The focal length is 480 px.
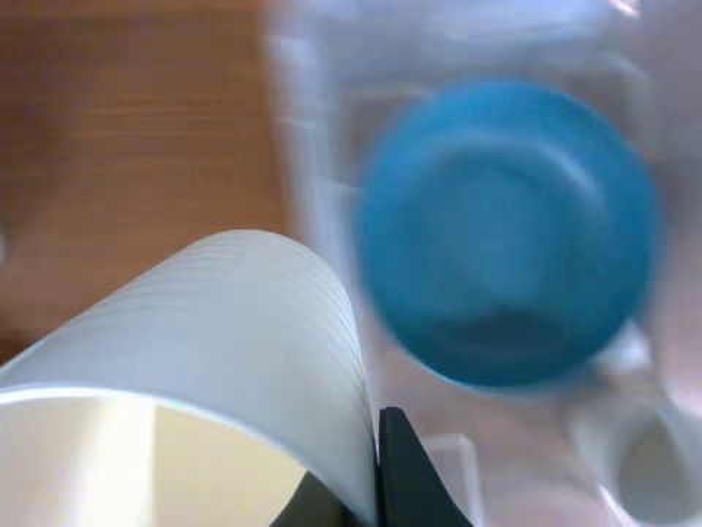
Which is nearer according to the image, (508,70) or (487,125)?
(487,125)

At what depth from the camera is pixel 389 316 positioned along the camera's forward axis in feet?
1.094

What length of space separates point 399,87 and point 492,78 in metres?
0.074

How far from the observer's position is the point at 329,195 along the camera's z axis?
0.384m

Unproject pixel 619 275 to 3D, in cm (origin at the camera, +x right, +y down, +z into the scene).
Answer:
(18.5, 0.9, 31.7)

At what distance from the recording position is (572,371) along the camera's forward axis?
0.983 ft

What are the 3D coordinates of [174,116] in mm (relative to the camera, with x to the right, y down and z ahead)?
(-142, -119, 392)

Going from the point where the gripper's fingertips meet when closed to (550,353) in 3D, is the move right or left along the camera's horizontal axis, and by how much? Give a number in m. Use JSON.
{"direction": "right", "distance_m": 0.133}

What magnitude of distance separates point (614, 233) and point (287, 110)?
0.265m

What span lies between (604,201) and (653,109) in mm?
110

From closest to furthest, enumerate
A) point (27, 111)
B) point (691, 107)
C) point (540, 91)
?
point (540, 91) → point (691, 107) → point (27, 111)

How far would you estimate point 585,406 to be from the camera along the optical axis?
1.207 ft

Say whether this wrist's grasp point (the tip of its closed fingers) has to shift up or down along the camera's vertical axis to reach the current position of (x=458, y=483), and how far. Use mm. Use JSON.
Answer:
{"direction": "down", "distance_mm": 143}

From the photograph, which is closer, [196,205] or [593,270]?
[593,270]

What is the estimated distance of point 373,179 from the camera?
0.326 meters

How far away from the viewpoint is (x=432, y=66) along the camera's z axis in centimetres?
37.6

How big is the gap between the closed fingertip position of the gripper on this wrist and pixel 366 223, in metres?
0.249

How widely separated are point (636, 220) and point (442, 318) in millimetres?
149

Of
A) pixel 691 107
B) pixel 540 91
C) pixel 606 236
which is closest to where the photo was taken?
pixel 540 91

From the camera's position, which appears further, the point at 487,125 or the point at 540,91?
the point at 487,125

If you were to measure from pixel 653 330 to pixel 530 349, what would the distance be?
0.399 ft

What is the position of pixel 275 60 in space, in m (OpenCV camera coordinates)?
(-0.060, -0.164, 0.387)

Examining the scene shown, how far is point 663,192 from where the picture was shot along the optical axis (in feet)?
1.201

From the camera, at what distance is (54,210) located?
39.8 cm

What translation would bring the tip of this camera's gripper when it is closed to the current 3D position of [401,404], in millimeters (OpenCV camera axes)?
(37, 79, 282)

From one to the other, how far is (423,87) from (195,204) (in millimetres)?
206

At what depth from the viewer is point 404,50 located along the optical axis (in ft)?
1.243
